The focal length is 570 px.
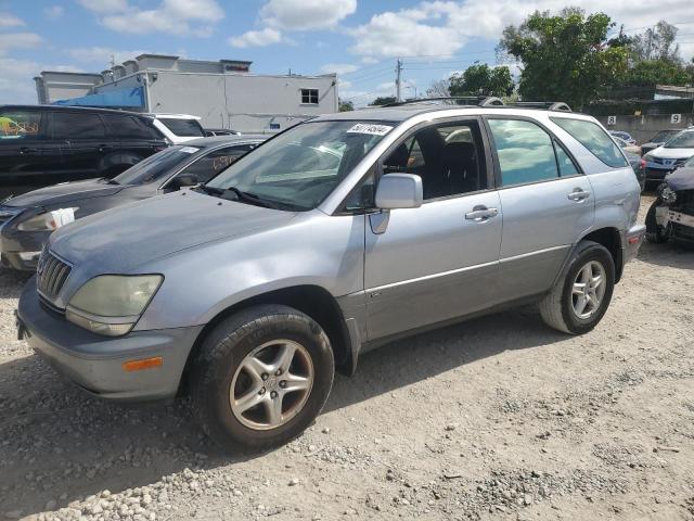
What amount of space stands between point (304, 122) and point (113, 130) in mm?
5419

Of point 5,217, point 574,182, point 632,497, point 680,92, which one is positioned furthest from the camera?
point 680,92

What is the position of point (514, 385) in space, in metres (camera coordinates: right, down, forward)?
(1.11, 0.83, 3.80)

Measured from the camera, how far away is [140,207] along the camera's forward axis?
3557 millimetres

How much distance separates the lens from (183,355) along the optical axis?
266cm

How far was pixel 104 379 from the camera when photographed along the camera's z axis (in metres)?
2.57

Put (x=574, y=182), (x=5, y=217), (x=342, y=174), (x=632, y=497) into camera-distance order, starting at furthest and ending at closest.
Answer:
(x=5, y=217), (x=574, y=182), (x=342, y=174), (x=632, y=497)

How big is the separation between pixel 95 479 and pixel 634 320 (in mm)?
4352

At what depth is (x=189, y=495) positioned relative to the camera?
268 centimetres

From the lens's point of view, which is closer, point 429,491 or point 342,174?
point 429,491

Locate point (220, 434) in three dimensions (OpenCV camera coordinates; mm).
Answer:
(-618, 852, 2807)

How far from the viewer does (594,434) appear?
3.20 meters

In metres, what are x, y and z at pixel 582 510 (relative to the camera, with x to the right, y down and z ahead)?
(1.07, 1.13, 2.60)

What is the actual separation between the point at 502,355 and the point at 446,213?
1357mm

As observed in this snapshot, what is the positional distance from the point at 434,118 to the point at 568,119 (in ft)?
4.86

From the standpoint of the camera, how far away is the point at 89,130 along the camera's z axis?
849cm

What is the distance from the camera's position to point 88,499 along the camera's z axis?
2648 mm

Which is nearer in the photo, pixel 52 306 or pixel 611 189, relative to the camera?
pixel 52 306

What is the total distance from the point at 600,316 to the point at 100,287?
386 cm

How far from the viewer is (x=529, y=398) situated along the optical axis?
11.9 ft

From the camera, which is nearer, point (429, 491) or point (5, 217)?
point (429, 491)

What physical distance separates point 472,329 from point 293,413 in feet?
7.13

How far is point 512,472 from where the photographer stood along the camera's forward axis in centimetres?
287
